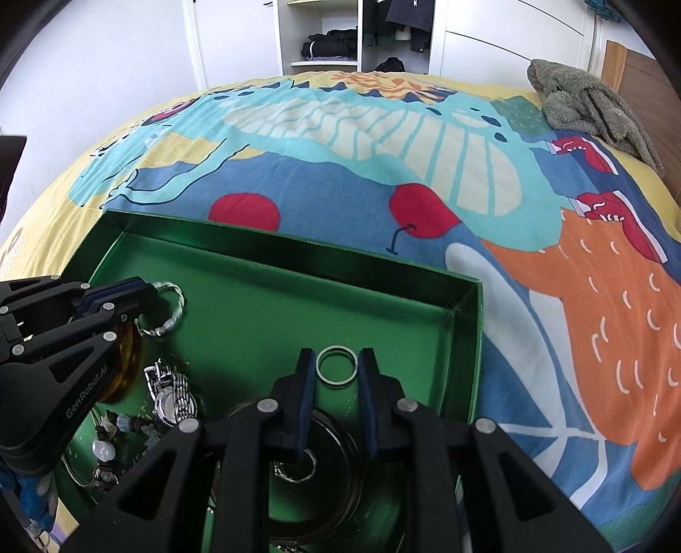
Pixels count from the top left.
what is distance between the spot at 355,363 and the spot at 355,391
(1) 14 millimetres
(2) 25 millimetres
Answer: 1
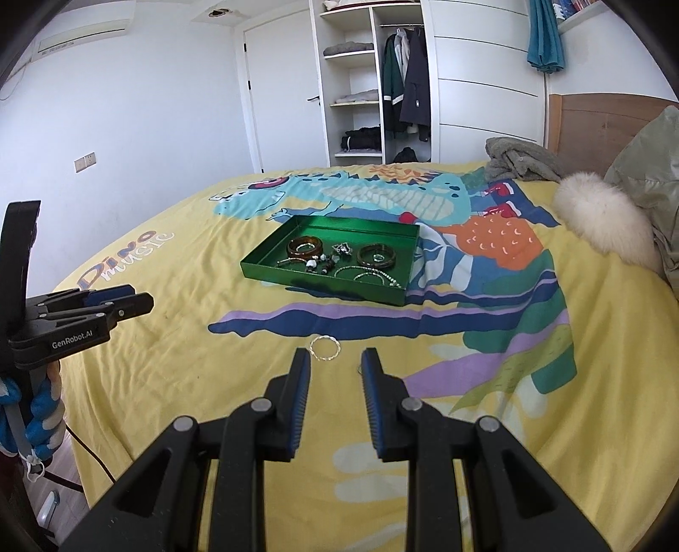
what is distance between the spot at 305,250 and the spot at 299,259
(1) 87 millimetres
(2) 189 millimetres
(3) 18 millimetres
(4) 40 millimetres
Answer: 4
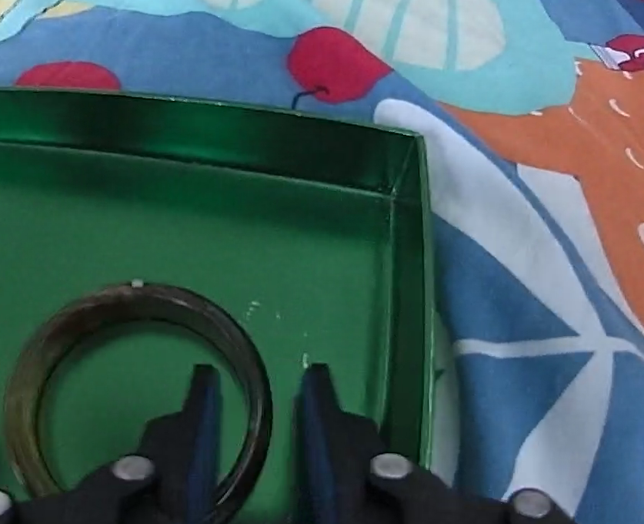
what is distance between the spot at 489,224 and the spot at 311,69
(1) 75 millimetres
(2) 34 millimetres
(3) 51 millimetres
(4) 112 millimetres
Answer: 4
